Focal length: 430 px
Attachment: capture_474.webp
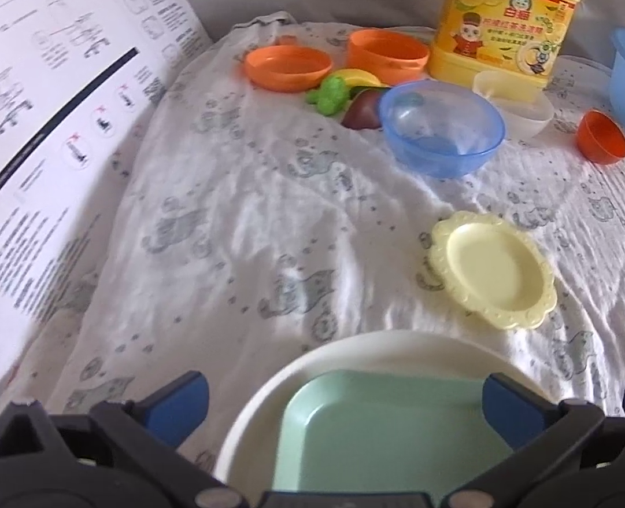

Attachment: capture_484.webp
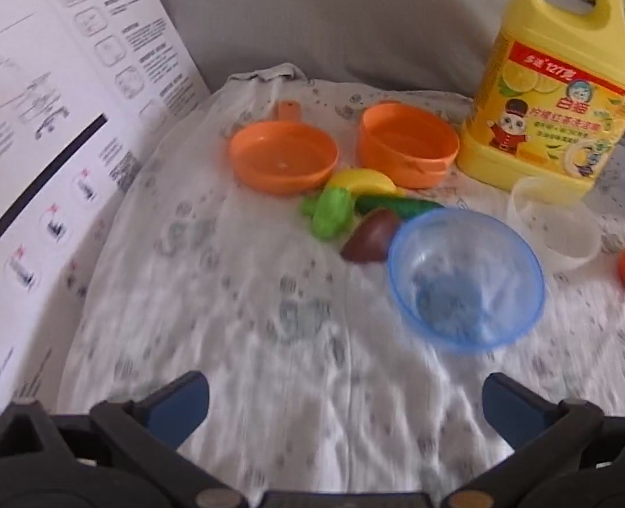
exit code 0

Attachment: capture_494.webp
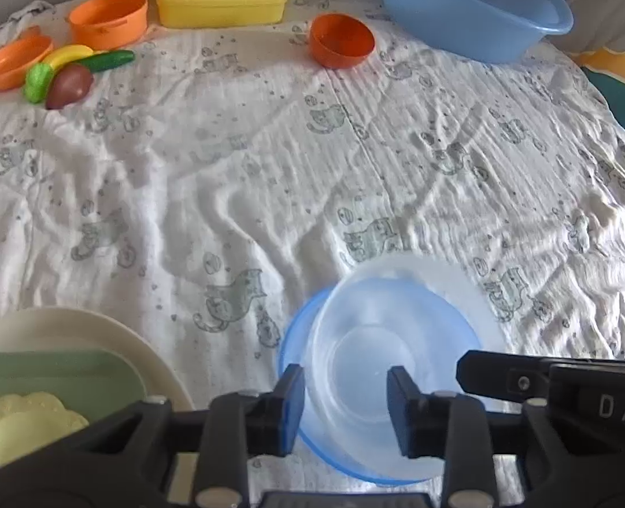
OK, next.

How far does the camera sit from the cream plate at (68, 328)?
The camera is 21.0 cm from the cream plate at (68, 328).
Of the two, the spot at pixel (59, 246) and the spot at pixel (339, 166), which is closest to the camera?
I'd say the spot at pixel (59, 246).
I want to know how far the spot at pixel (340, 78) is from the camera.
39.6 cm or so.
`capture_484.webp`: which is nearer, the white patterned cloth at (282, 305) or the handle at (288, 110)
Looks like the white patterned cloth.
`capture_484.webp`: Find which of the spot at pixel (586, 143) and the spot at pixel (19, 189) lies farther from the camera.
The spot at pixel (586, 143) is more distant.
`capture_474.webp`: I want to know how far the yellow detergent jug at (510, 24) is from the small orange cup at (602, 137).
16.6 cm
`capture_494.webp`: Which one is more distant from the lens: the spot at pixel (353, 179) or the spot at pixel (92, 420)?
The spot at pixel (353, 179) is more distant.
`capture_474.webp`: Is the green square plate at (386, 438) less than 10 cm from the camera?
No
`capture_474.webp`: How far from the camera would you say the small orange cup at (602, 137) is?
It's 39.6 cm away.
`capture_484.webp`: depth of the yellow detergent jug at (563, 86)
Close to 30.0 cm.
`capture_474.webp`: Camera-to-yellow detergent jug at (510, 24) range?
39.1 cm or so.
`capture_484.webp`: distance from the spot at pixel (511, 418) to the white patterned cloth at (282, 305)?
roughly 18.9 cm
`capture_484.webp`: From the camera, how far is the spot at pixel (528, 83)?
Approximately 31.0 cm.
